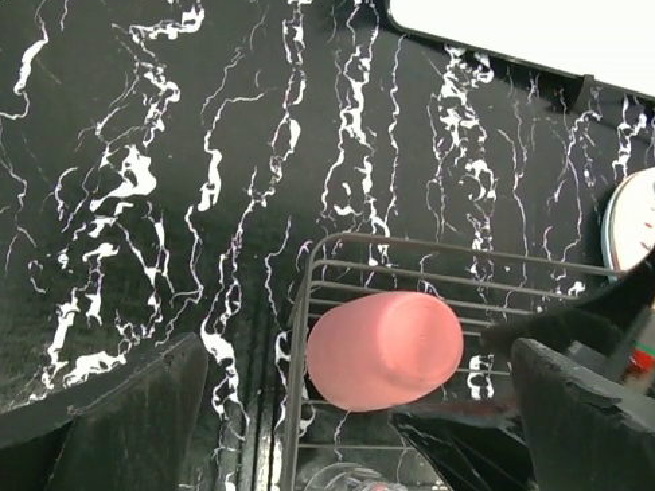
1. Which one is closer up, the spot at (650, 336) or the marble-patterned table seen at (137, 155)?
The spot at (650, 336)
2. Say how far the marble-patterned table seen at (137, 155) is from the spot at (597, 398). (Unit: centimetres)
About 37.9 cm
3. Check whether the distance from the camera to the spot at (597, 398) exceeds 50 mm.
Yes
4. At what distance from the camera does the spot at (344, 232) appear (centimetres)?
About 43.7 cm
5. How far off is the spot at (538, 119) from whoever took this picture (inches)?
About 21.5 in
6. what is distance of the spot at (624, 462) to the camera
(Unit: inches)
About 3.2 in
